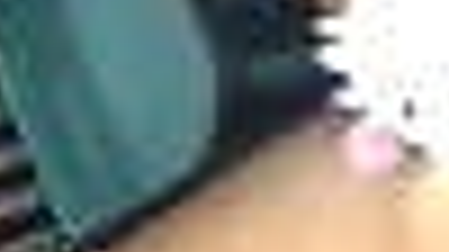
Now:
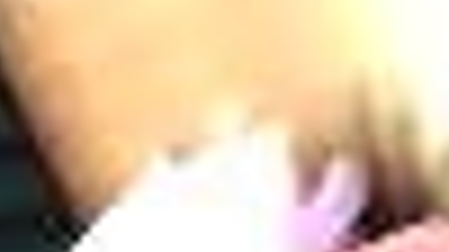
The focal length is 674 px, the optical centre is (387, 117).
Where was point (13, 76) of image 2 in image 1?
out of view
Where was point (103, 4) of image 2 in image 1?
out of view
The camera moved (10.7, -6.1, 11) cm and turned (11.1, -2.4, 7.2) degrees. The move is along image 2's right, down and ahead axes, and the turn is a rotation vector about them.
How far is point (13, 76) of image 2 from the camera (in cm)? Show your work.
In image 1: out of view, so can't triangulate
Estimated depth ≈ 33.3 cm
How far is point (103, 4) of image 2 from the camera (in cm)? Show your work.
In image 1: out of view, so can't triangulate
Estimated depth ≈ 29.6 cm
